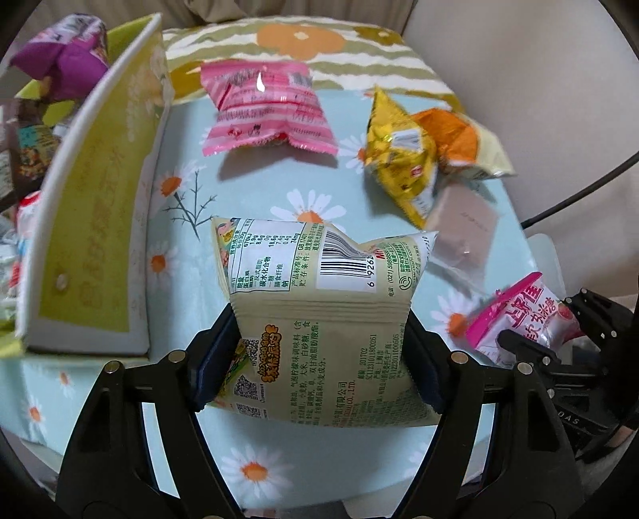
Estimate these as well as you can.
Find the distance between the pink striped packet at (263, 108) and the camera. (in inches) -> 6.6 inches
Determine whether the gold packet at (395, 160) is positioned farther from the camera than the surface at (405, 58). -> nope
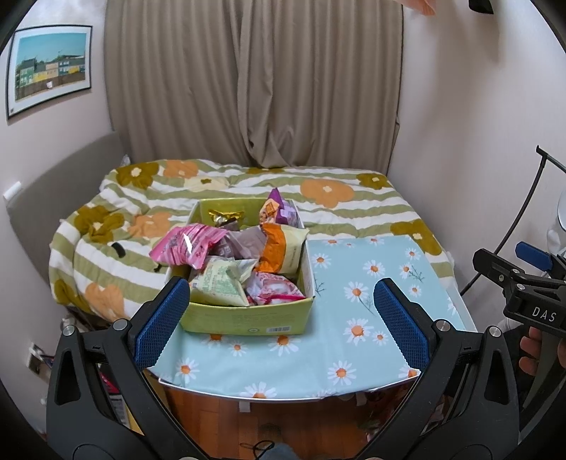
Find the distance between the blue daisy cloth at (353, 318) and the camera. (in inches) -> 15.7 inches
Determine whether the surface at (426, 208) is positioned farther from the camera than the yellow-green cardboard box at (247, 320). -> yep
